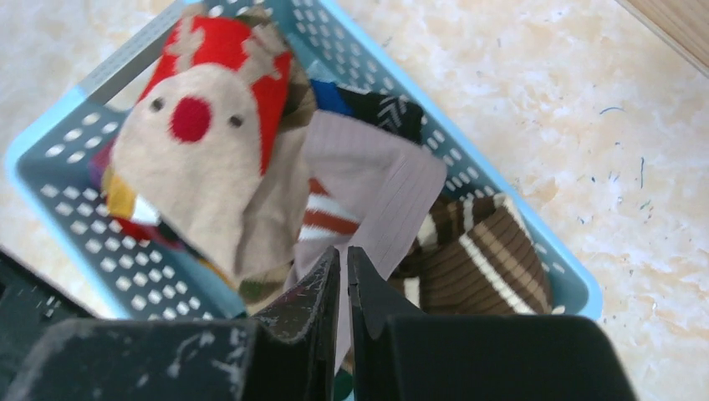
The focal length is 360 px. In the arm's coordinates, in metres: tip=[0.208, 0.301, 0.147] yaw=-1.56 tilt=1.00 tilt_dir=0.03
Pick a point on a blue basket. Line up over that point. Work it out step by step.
Blue basket: pixel (154, 284)
Where the gripper would land: (353, 252)
Gap right in the picture ≈ -0.130 m
Gap up in the picture ≈ -0.022 m
Picture right, in the arm's axes = (cos(yaw), sin(yaw)) = (cos(-1.56), sin(-1.56)) = (0.011, -1.000)
Picture up, in the arm's axes = (-sin(yaw), cos(yaw)) = (1.000, 0.011)
Move = gap right × picture right + gap up × picture up = -0.130 × (0.011, -1.000) + (-0.022) × (1.000, 0.011) = (-0.023, 0.130) m
New position = tip + move = (0.208, 0.301) + (-0.023, 0.130) = (0.185, 0.431) m
Distance to move = √((-0.023)² + 0.130²) = 0.132 m
Lined up before moving (within 0.02 m)? 0.132 ≥ 0.02, so no
